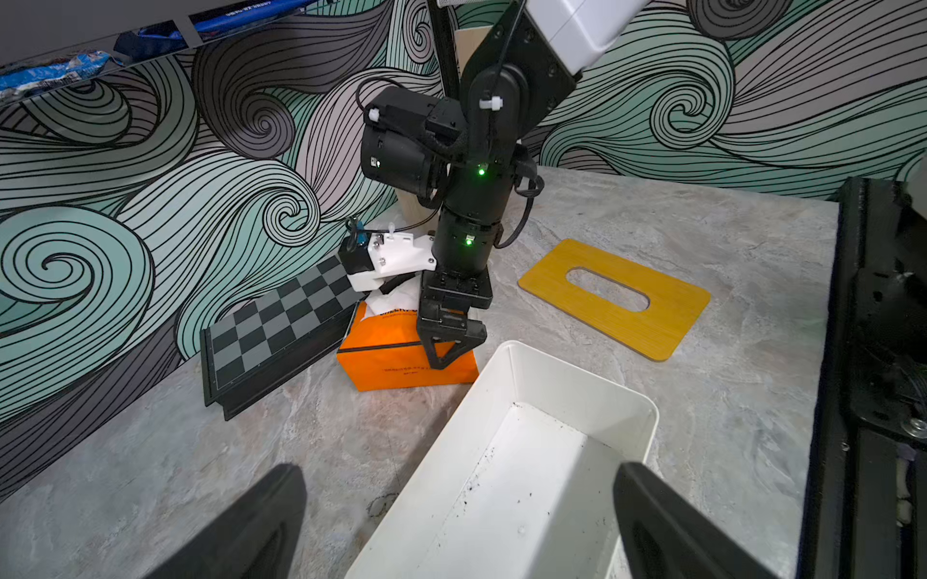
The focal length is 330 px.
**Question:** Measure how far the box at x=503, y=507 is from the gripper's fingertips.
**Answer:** 23.8 cm.

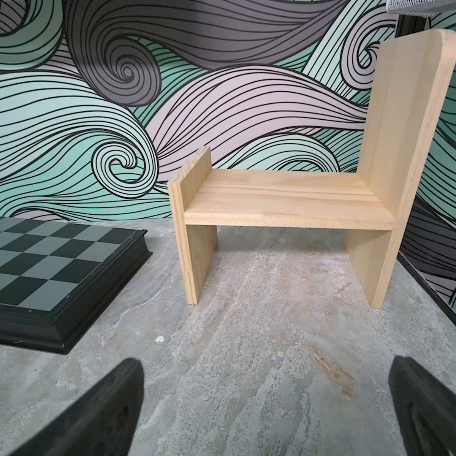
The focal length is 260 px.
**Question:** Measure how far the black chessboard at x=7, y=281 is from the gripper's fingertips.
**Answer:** 32.5 cm.

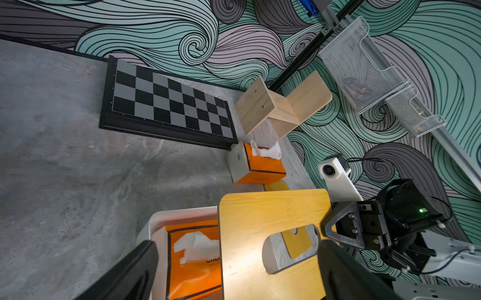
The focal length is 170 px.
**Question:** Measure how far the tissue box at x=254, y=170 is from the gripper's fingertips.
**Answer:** 33.1 cm.

